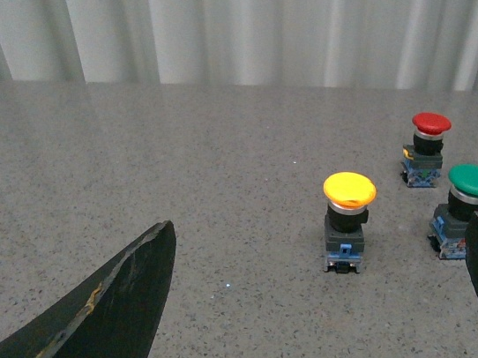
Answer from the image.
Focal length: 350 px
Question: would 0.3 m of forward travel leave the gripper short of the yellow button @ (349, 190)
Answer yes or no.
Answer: no

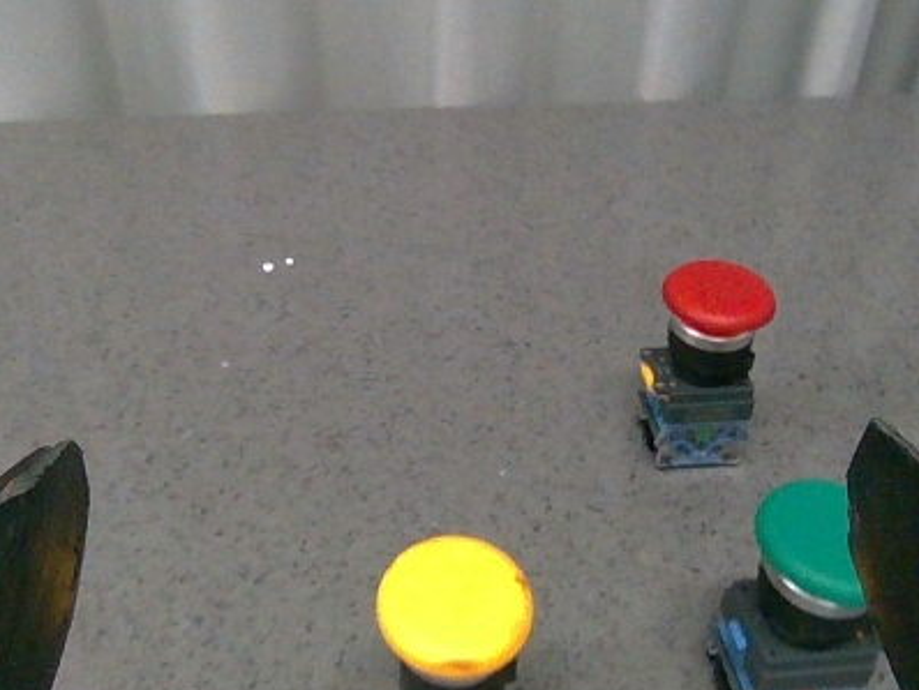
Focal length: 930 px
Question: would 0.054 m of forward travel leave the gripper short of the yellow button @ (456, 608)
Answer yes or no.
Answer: yes

